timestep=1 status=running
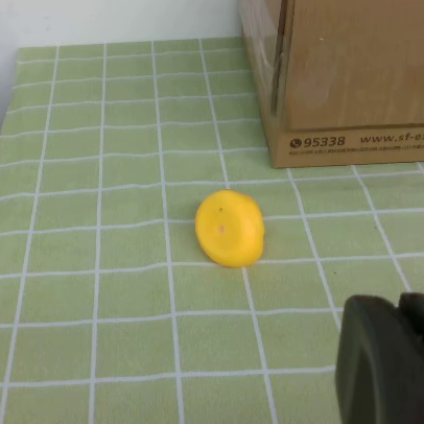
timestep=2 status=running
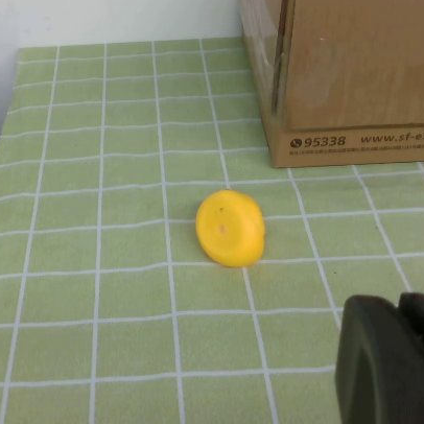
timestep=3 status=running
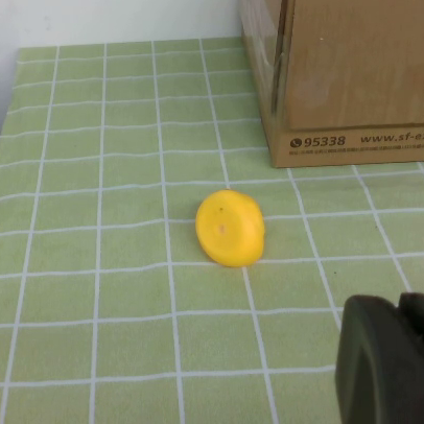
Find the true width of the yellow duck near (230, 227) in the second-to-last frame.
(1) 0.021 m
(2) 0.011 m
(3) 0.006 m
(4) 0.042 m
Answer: 4
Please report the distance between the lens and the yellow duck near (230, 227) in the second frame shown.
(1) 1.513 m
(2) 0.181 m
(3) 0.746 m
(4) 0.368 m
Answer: 4
